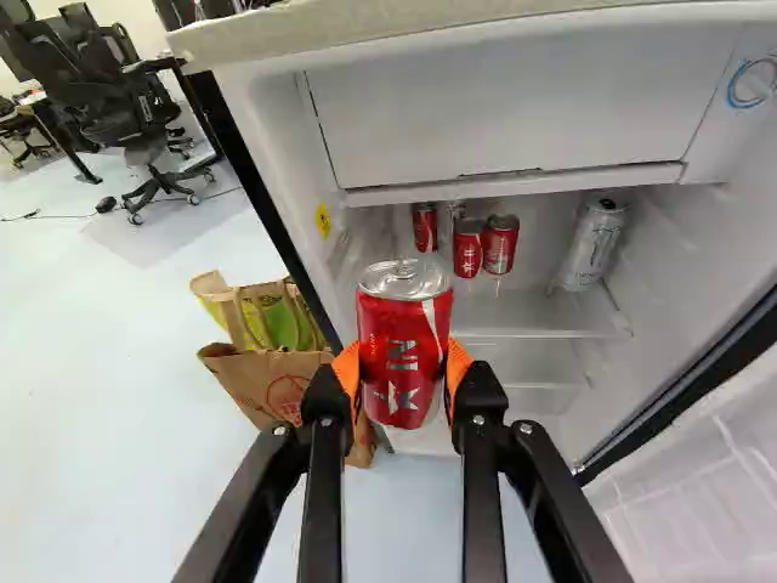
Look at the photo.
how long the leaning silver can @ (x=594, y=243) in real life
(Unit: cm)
It measures roughly 15.5cm.
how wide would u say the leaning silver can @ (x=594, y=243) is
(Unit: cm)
6.1cm, roughly.
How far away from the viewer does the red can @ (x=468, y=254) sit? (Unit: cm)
It's about 51.7cm away.
